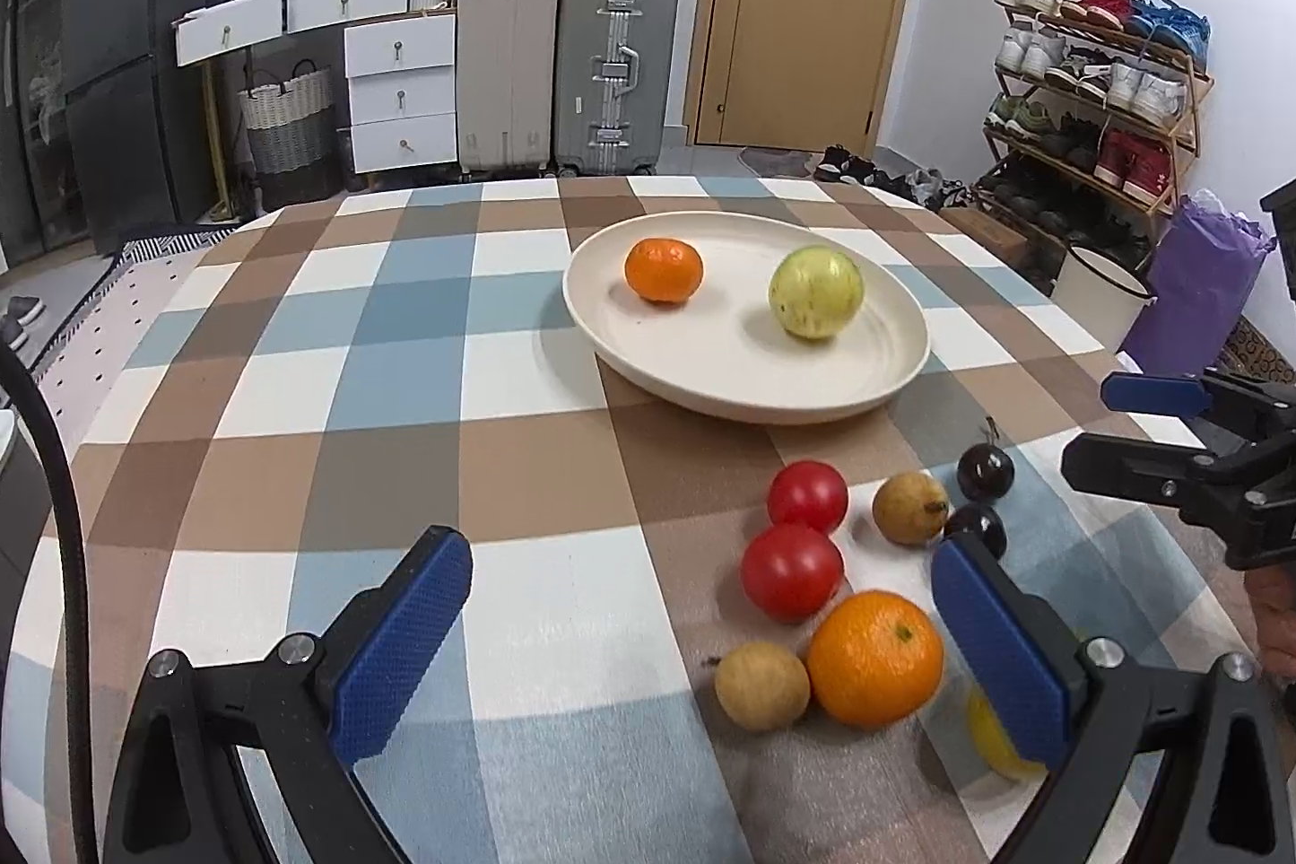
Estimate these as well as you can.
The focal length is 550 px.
In a Cartesian frame with y pointing up over the image, would subtracting the y of the dark cherry-like fruit at (972, 515) from the y of the yellow-green fruit at (817, 288) give a negative or positive number? Format: JSON

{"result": "positive"}

Does hugging the right side of the frame give more or less clearance from the dark cherry-like fruit at (972, 515) than hugging the left side? Format: JSON

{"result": "less"}

Would cropping away the right half of the photo leave the dark cherry-like fruit at (972, 515) in it? Format: JSON

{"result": "no"}

